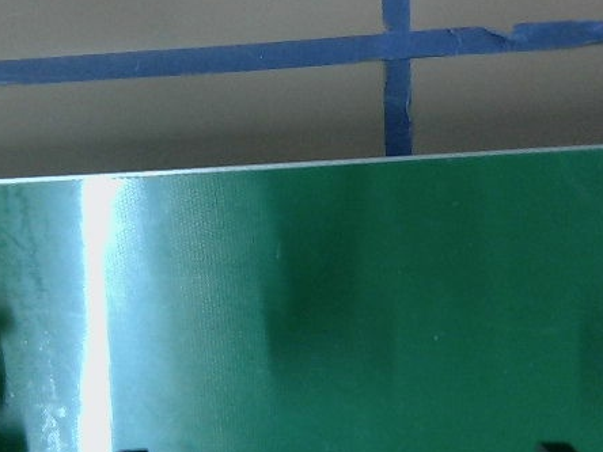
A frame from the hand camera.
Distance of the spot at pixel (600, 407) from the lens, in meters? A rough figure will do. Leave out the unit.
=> 0.17
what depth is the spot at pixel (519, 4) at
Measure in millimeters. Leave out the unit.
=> 227
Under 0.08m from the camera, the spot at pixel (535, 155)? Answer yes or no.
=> No.
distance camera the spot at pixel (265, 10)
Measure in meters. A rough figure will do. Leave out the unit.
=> 0.24
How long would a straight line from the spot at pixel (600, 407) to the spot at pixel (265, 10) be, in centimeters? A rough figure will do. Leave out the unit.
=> 17
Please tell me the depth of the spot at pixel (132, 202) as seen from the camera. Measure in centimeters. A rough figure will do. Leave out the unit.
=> 18
